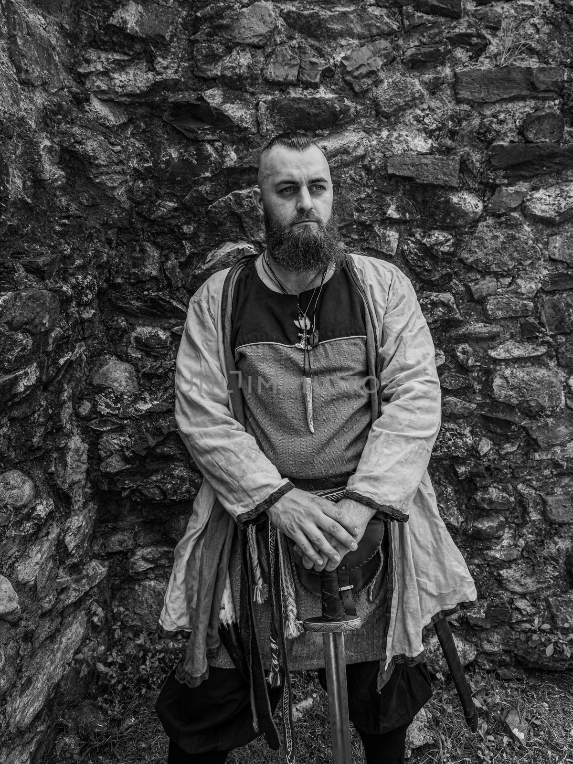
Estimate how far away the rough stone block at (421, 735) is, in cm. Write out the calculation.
Edge pixels: (424, 707), (405, 757)
Real span ≈ 21.1 cm
Span in pixels = √((424 − 405)² + (757 − 707)²) = 53 px
Focal length ≈ 590 px
Distance from the camera = focal length × real span / span in pixels = 590 × 21.1 / 53 = 234.9 cm
